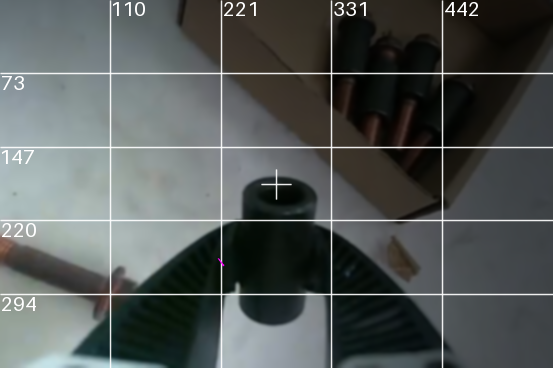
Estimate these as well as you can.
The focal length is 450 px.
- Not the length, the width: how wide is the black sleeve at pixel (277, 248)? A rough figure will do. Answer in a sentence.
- My estimate is 2 cm.
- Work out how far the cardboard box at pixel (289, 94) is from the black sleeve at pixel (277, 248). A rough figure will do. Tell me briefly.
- Estimated: 12 cm.
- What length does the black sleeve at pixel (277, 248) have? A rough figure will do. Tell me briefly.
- close to 4 cm
